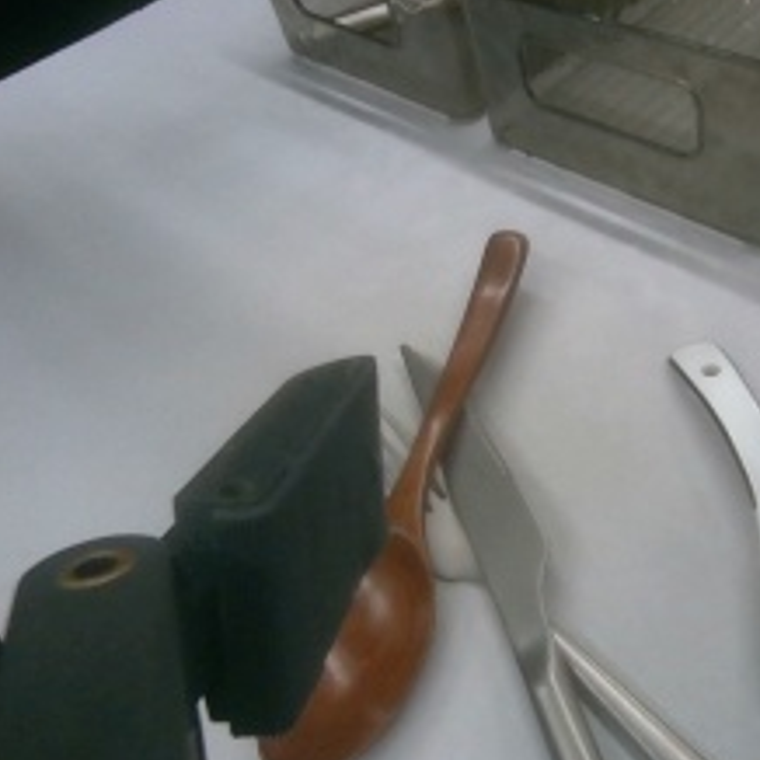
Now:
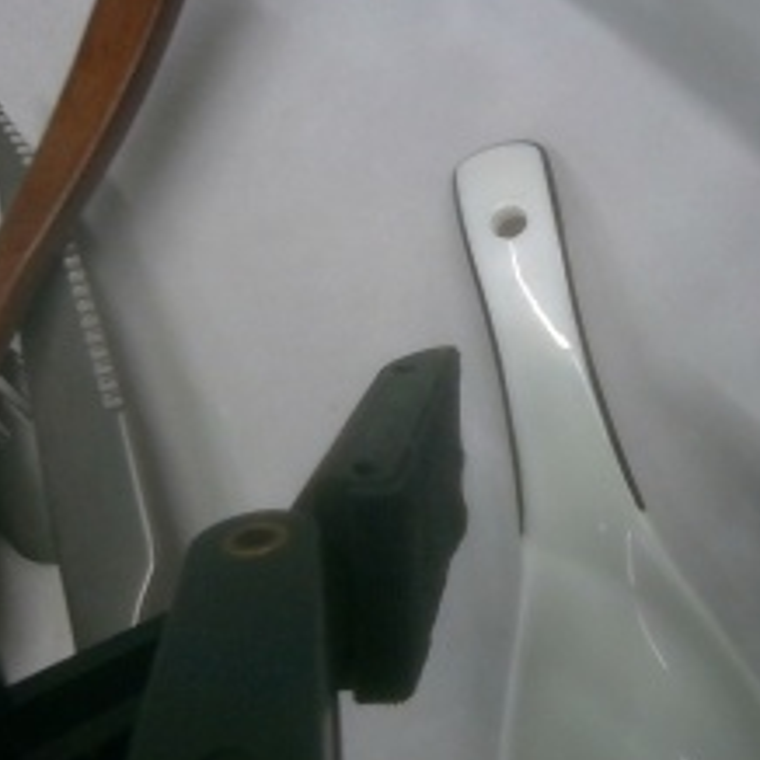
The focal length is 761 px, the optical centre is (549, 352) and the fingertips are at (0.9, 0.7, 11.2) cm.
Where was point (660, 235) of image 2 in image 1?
out of view
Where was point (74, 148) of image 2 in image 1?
[473, 353]
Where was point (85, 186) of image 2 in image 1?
[477, 372]
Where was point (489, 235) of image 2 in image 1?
[702, 376]
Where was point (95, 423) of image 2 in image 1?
[499, 487]
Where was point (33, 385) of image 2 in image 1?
[450, 483]
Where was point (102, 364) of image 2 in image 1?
[498, 458]
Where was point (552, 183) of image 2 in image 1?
[725, 354]
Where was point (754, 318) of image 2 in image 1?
out of view
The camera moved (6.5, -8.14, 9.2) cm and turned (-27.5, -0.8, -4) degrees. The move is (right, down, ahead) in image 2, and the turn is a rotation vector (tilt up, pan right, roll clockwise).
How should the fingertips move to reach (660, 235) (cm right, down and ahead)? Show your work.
Same point in image 1: out of view, so can't triangulate
Depth by eye ≈ 13.4 cm
Right of the camera = (x − centre x) × depth ÷ focal length = (660 − 549) × 13.4 ÷ 761 = 2.0 cm
Down from the camera = (y − centre y) × depth ÷ focal length = (235 − 352) × 13.4 ÷ 761 = -2.1 cm
From the fingertips = (right, down, depth) − fingertips = (2.0, -2.1, 13.4) − (0.9, 0.7, 11.2) = (1.1, -2.8, 2.2) cm
Between the fingers? no
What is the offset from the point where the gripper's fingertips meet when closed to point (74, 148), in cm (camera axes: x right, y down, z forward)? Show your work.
Same point in image 1: (473, 353)
Lens distortion: small
Corrected for the turn = (473, 353) rotated by (27.5, 0.8, 4) degrees = (489, -48)
Shift in x = 489 − 74 = 415 px
Pixels from centre = 489 − 549 = -60 px
Depth = (focal length × move right − pixels from centre × move ahead) ÷ shift = (761 × 6.5 − (-60) × 9.2) ÷ 415 = (4946.5 − (-552)) ÷ 415 = 5498.5 ÷ 415 = 13.2 cm
Right of the camera = (x − centre x) × depth ÷ focal length = (74 − 549) × 13.2 ÷ 761 = -8.2 cm
Down from the camera = (y − centre y) × depth ÷ focal length = (148 − 352) × 13.2 ÷ 761 = -3.5 cm
From the fingertips = (right, down, depth) − fingertips = (-8.2, -3.5, 13.2) − (0.9, 0.7, 11.2) = (-9.1, -4.2, 2.0) cm
Between the fingers? no
